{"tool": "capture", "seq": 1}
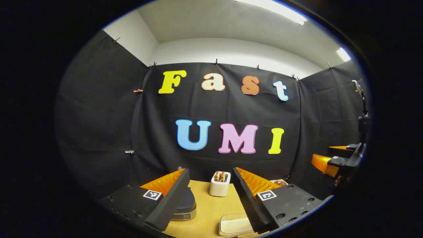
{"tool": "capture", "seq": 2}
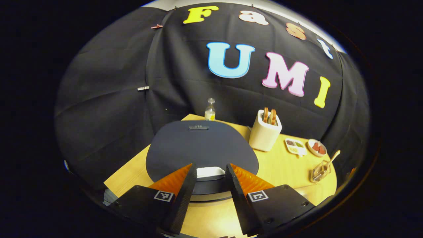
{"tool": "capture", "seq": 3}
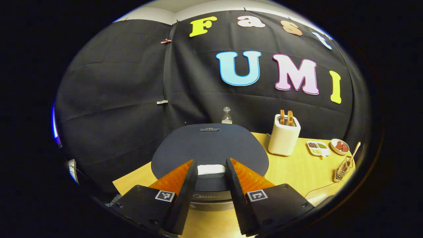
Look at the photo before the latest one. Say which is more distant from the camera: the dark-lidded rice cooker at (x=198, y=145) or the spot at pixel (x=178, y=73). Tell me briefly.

It would be the spot at pixel (x=178, y=73).

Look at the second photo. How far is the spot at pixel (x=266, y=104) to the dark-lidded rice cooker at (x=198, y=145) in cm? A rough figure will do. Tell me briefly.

Somewhere around 65 cm.

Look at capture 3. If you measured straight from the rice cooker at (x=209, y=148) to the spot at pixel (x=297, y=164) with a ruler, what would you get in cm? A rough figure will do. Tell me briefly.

41 cm or so.

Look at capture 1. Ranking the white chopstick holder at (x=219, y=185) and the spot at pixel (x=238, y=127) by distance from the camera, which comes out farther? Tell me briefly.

The spot at pixel (x=238, y=127) is farther.

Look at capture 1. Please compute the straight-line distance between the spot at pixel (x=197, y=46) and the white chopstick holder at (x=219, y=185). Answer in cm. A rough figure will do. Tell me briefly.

Somewhere around 179 cm.

